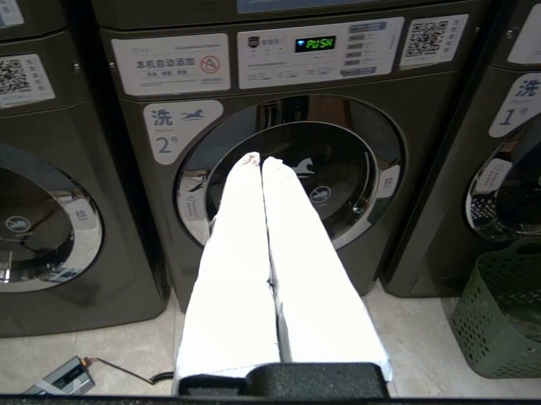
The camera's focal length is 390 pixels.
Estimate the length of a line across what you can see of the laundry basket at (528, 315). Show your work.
Actual size ≈ 38.8 cm
Edge pixels: (528, 239), (528, 377)
Size in the image = 377 − 239 = 138 px
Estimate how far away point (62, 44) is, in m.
0.652
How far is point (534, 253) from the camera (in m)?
1.093
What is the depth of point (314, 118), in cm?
77.7
